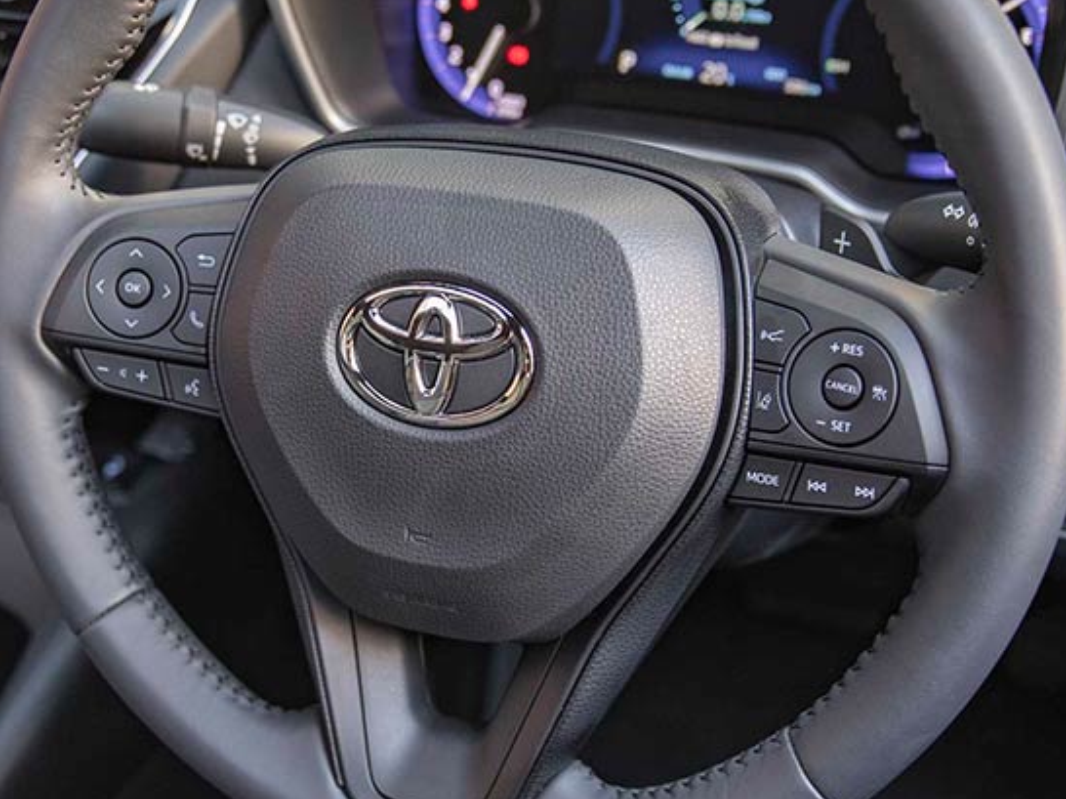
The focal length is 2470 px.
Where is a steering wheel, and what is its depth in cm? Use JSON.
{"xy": [533, 358], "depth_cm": 79.5}
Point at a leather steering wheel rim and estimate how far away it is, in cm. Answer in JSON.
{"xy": [955, 331], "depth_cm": 78.1}
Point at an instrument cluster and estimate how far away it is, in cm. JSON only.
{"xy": [649, 4], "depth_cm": 108.2}
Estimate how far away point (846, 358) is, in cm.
79.2
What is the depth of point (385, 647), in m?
0.84
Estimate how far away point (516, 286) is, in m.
0.80
